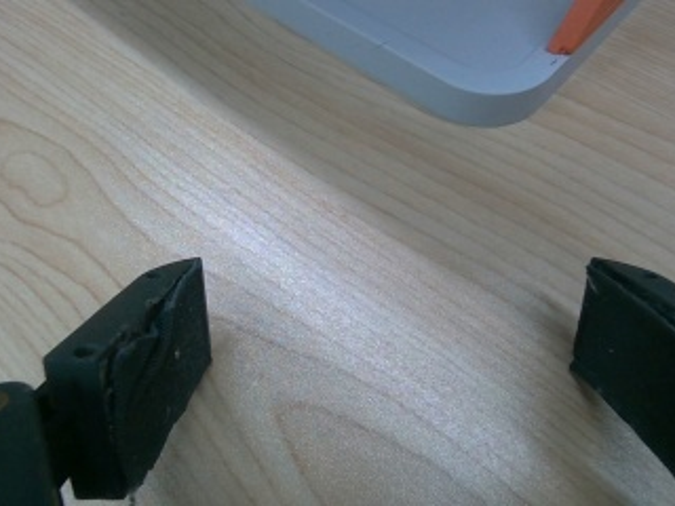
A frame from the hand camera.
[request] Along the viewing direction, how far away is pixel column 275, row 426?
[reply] 9.3 cm
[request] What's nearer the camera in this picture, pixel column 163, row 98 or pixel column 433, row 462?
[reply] Pixel column 433, row 462
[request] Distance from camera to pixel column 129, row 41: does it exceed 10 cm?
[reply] Yes
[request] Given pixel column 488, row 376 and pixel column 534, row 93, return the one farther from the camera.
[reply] Pixel column 534, row 93
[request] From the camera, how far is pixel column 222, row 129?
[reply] 13.3 cm
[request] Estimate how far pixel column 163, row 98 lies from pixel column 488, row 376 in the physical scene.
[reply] 12.0 cm
